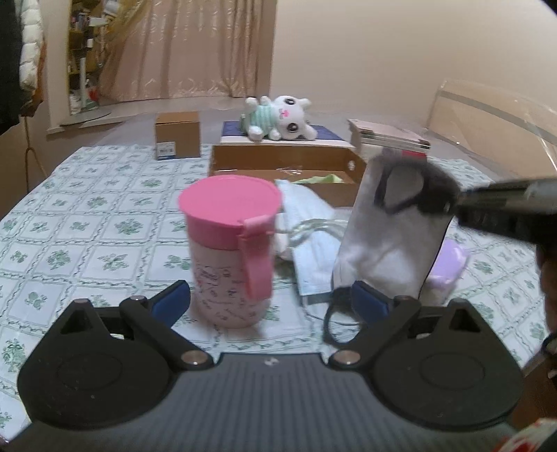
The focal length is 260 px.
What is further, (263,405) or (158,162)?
(158,162)

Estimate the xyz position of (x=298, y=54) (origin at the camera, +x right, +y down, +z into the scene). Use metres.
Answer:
(0.160, -0.951, 1.264)

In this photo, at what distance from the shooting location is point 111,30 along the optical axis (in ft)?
3.684

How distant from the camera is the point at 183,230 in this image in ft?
1.273

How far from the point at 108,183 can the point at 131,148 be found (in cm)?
25.3

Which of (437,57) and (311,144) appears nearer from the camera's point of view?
(311,144)

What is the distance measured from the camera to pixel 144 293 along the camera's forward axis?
27.3cm

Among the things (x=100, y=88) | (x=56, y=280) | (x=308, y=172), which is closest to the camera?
(x=56, y=280)

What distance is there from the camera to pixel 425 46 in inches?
49.99

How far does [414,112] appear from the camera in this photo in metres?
1.544

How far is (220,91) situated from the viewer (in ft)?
6.464

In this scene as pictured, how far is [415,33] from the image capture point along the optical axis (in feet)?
3.994

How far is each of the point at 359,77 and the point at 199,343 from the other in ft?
5.419

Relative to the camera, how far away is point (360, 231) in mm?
245

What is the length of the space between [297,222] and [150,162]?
476 mm

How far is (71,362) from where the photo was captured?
45mm

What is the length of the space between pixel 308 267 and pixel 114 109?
190.7 cm

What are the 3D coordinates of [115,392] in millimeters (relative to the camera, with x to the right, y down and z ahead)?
(-35, 39, 41)

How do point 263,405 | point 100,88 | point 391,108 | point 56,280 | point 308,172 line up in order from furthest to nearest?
point 100,88 > point 391,108 > point 308,172 > point 56,280 > point 263,405

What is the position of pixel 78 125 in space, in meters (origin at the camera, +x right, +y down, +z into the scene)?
(-1.192, -0.583, 1.196)

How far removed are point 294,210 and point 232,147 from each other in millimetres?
297

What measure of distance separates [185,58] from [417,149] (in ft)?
6.306

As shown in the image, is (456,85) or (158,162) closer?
(158,162)
